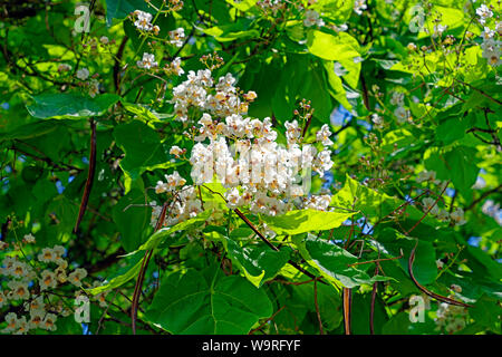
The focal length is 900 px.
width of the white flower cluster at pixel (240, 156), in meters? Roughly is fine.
0.21
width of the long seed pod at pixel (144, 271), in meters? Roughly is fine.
0.01
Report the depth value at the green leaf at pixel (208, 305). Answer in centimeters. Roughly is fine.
151
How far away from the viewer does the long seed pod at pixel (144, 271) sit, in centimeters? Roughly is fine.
146
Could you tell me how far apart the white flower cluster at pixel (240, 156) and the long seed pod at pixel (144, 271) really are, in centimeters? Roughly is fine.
24
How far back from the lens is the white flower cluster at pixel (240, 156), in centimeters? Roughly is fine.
149
